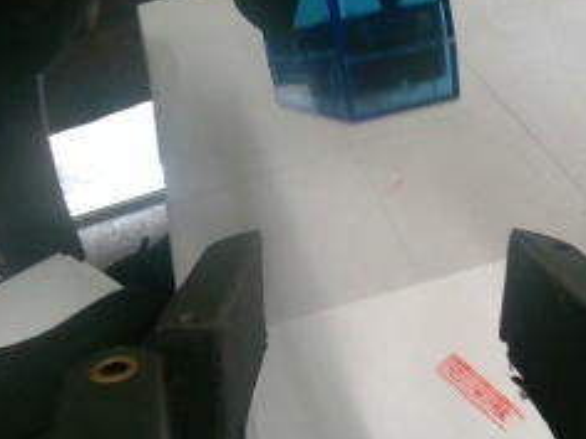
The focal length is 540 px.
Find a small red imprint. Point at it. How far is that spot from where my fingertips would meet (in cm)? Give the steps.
Where the fingertips would meet: pixel (379, 273), depth ~ 11.2 cm
Small red imprint: pixel (455, 370), depth ~ 21.0 cm
Ahead = object depth - fingertip depth = 21.0 - 11.2 = 9.8 cm
Right of the fingertips ~ 3.7 cm
Down from the fingertips ~ 4.4 cm
Straight-line distance = sqrt(ahead**2 + right**2 + down**2) = sqrt(9.8**2 + 3.7**2 + 4.4**2) = 11.4 cm
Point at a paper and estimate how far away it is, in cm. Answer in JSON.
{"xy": [58, 286], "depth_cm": 29.7}
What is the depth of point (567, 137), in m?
0.28
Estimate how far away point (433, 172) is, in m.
0.28
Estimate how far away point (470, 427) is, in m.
0.20
